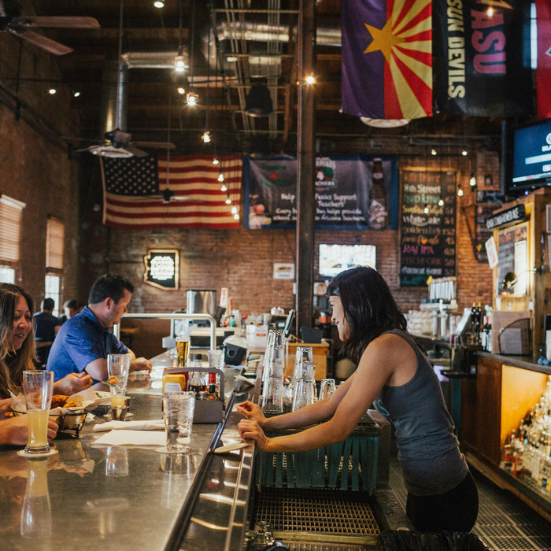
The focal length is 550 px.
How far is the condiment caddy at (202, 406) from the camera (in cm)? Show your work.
Edge pixels: (163, 374), (224, 374)
Real span ≈ 20.4 cm
Span in the image = 224 − 163 = 61 px
Depth = focal length × real span ÷ span in the image = 550 × 20.4 ÷ 61 = 183.9 cm
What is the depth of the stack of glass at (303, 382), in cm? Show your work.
Edge pixels: (305, 346), (303, 407)
Real span ≈ 24.5 cm
Span in the image = √((305 − 303)² + (407 − 346)²) = 61 px
Depth = focal length × real span ÷ span in the image = 550 × 24.5 ÷ 61 = 220.9 cm
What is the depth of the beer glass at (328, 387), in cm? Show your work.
Edge pixels: (326, 378), (326, 398)
Real span ≈ 8.5 cm
Span in the image = 398 − 378 = 20 px
Depth = focal length × real span ÷ span in the image = 550 × 8.5 ÷ 20 = 233.8 cm
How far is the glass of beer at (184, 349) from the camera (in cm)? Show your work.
Edge pixels: (183, 336), (181, 367)
Real span ≈ 15.9 cm
Span in the image = √((183 − 181)² + (367 − 336)²) = 31 px
Depth = focal length × real span ÷ span in the image = 550 × 15.9 ÷ 31 = 282.1 cm
